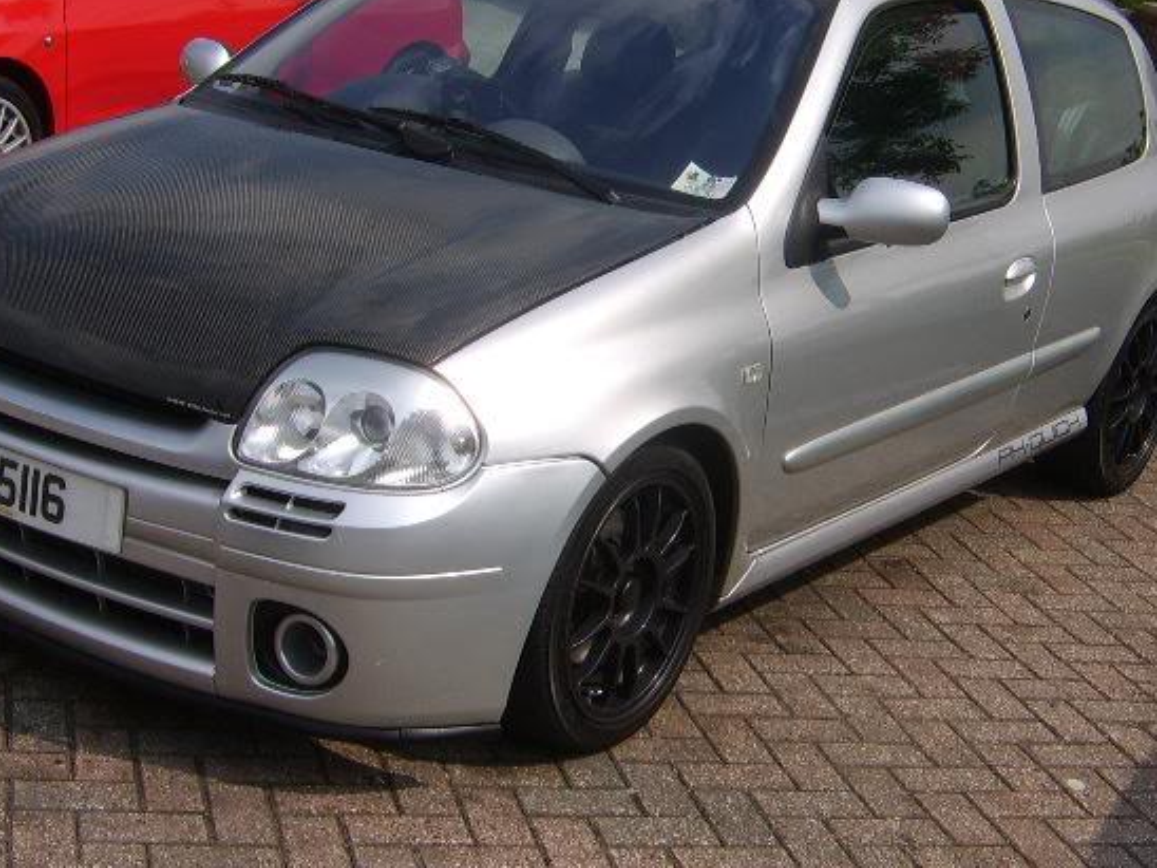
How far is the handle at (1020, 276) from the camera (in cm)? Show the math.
Edge pixels: (1020, 258), (1020, 297)
Actual size ≈ 9.1 cm
Size in the image = 297 − 258 = 39 px
Focal length ≈ 1790 px
Depth = focal length × actual size ÷ size in the image = 1790 × 9.1 ÷ 39 = 417.7 cm
